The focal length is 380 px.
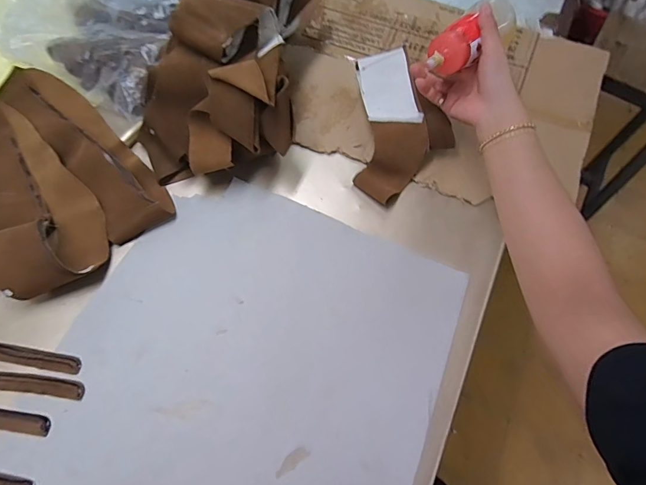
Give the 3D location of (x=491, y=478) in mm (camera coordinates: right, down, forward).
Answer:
(442, 616, 1041)

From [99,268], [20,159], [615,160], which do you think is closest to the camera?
[99,268]

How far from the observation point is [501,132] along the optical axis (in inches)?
16.08

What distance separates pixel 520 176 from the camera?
0.400 metres

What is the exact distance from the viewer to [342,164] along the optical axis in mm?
544

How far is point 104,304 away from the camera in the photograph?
0.447m

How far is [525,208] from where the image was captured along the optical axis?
1.299ft

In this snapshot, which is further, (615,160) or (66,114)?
(615,160)

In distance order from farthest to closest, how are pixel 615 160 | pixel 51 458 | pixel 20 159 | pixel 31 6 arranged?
1. pixel 615 160
2. pixel 31 6
3. pixel 20 159
4. pixel 51 458

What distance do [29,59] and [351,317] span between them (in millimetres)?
610

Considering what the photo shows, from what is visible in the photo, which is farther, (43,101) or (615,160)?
(615,160)

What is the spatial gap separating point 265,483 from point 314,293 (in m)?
0.194

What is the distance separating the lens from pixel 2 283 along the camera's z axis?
414mm

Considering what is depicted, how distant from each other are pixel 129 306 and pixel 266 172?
0.245 meters

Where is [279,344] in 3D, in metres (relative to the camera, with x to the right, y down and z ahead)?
(-0.049, 0.114, 0.436)

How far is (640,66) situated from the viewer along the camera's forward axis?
2.916 ft

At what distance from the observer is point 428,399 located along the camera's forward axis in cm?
42.0

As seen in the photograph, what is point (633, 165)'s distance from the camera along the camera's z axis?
3.364 feet

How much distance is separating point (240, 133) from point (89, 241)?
9.04 inches

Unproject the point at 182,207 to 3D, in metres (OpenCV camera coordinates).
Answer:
(-0.189, -0.048, 0.507)

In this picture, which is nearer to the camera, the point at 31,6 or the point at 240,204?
the point at 240,204

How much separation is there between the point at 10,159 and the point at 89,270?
22.7 centimetres

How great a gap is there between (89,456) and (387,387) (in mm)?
306
